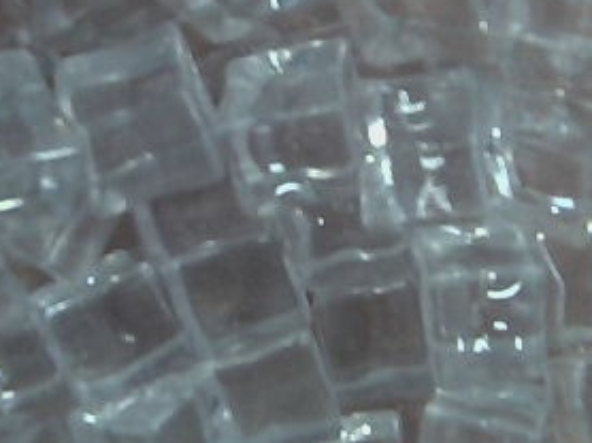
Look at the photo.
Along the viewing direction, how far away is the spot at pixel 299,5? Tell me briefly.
Maybe 17.0 cm.

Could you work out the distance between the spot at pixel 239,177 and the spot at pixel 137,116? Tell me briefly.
My estimate is 2.2 cm.

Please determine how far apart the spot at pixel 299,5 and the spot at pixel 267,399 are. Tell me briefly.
It's about 7.1 cm.

